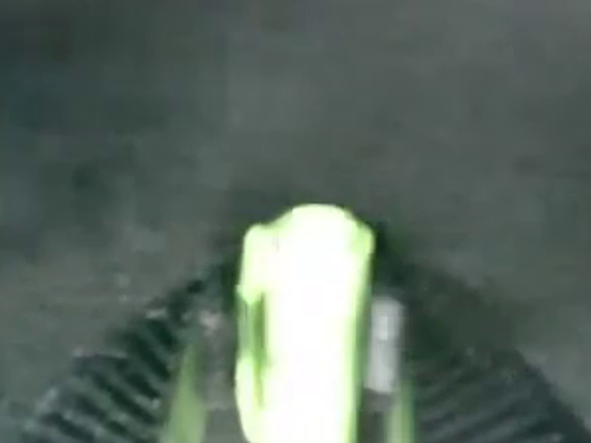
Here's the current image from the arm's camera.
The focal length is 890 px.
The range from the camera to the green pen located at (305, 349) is 4.5 in.
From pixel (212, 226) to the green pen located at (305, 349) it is 0.8 in.
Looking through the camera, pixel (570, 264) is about 4.4 in away.
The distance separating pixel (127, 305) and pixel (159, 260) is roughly 0.4 in.
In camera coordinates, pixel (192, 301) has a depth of 4.5 in.
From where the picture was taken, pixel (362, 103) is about 4.0 in away.
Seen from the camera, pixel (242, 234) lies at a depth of 4.4 in.
